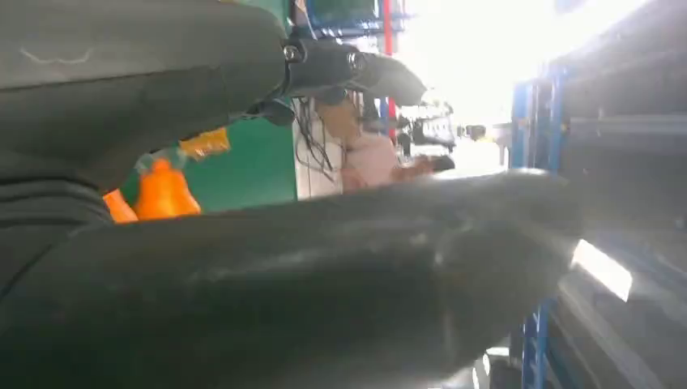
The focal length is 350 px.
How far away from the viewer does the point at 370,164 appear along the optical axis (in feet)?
5.617

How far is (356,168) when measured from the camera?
1708 millimetres

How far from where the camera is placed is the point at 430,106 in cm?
375.0
